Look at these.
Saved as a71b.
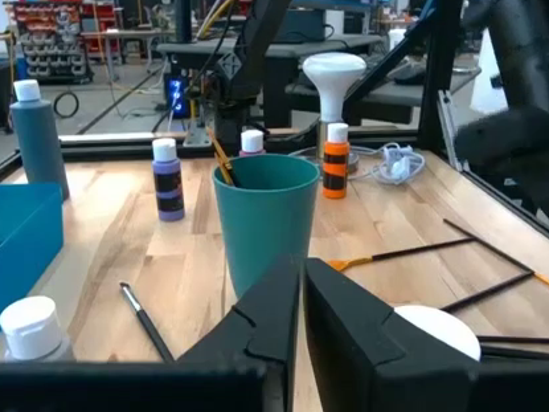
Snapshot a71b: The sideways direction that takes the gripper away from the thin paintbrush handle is left.
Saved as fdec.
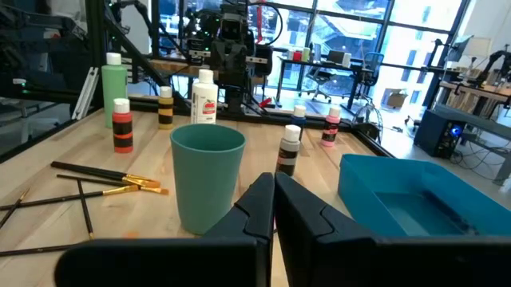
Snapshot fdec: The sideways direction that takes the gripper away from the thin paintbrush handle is right.
